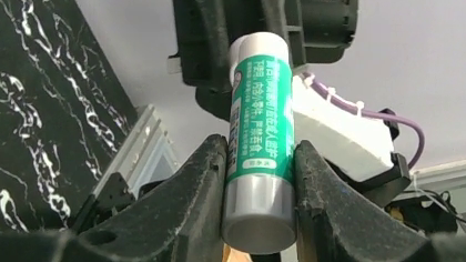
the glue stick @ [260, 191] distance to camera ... 119 mm.
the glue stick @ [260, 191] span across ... 18 mm.
